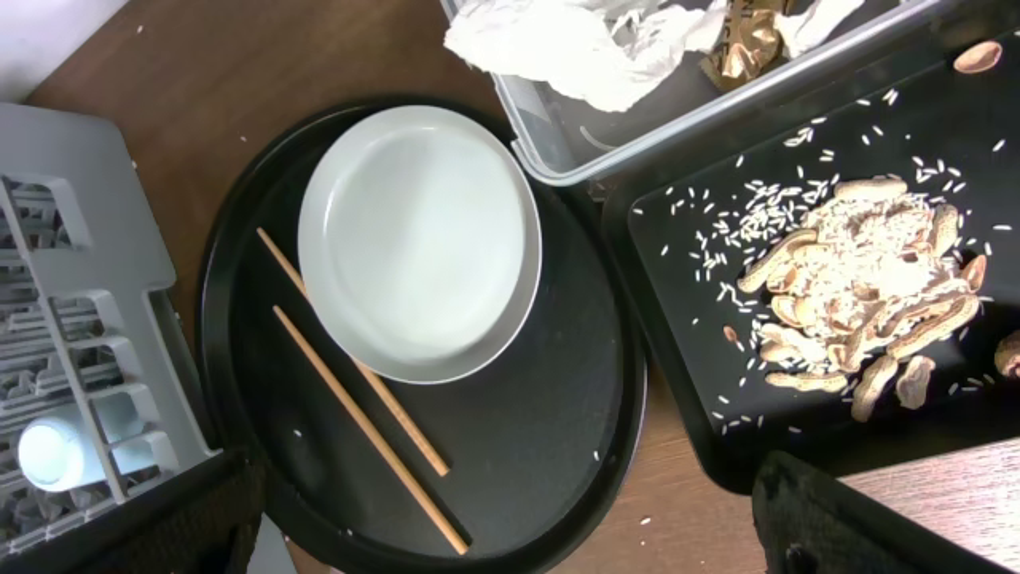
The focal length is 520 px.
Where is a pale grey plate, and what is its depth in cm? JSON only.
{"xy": [418, 239], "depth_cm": 36.8}
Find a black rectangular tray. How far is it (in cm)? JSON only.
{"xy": [670, 239], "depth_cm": 31.3}
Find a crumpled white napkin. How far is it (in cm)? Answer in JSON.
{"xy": [576, 39], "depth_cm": 24.5}
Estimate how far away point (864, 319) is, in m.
0.277
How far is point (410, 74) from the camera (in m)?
0.364
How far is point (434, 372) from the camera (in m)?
0.369
